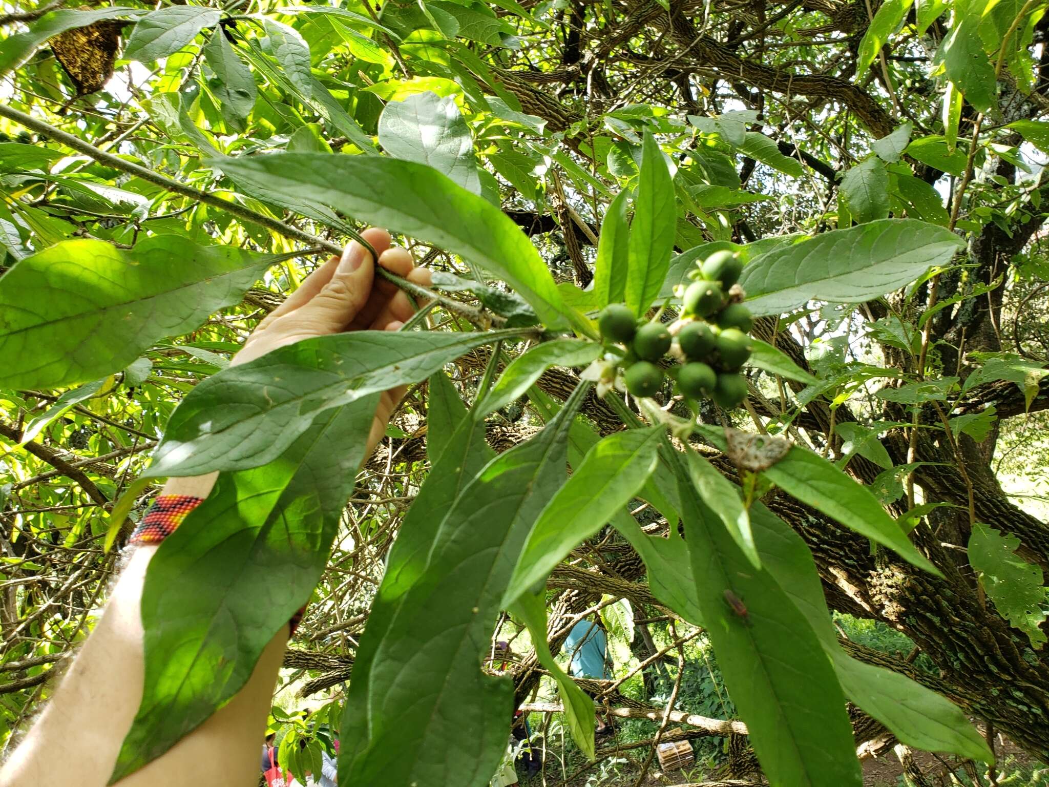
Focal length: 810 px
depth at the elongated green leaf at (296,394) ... 32.8 cm
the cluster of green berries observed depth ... 29.6 cm
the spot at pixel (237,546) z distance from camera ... 34.8 cm
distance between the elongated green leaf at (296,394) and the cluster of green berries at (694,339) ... 16.0 cm
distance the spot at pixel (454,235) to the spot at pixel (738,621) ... 18.5 cm
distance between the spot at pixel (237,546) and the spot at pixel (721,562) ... 20.4 cm
